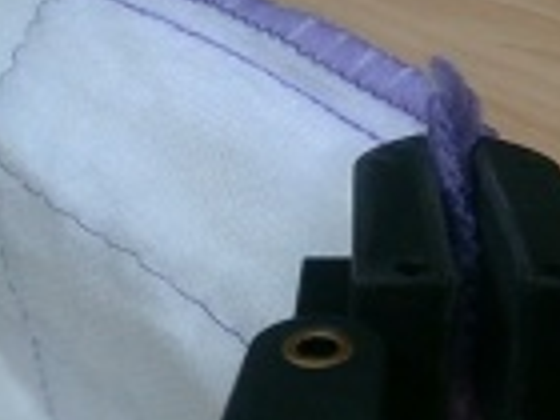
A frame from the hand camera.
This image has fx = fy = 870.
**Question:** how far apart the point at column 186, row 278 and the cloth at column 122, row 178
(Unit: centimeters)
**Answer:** 1.9 centimetres

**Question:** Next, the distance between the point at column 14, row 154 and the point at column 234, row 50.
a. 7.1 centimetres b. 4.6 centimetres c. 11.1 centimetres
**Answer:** b.

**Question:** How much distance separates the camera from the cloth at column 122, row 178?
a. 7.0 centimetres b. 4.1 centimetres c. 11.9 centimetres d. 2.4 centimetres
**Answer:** c.

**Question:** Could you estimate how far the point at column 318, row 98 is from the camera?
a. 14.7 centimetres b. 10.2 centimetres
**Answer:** b.

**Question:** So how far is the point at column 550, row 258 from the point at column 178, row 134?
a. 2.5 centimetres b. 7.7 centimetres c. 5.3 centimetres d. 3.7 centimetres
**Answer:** c.

